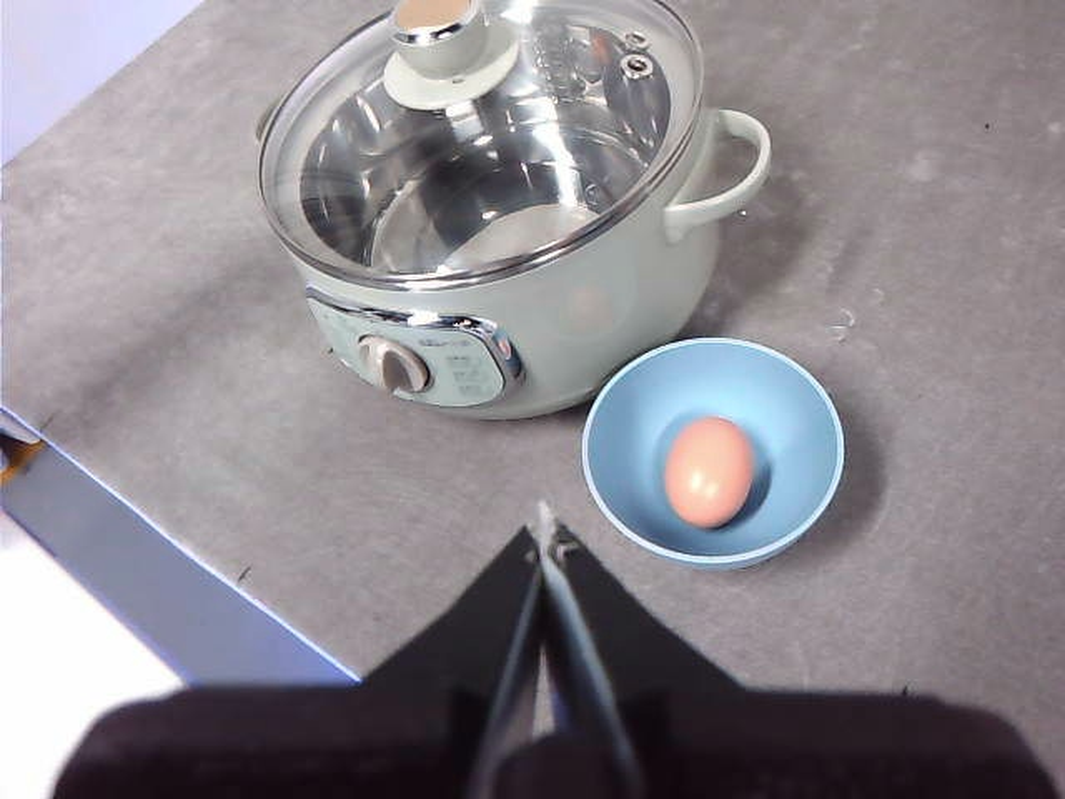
To guide a person at the camera from the sage-green steamer to the brown egg at [709, 470], do I say go left or right?
right
If both were equally far from the lens, would the blue plate at [624, 433] block more of the view behind it than the brown egg at [709, 470]?
yes
Pushing the brown egg at [709, 470] over toward the sage-green steamer: right or left, camera view?
left
Would the brown egg at [709, 470] take up less room on the table than the blue plate at [624, 433]?
yes
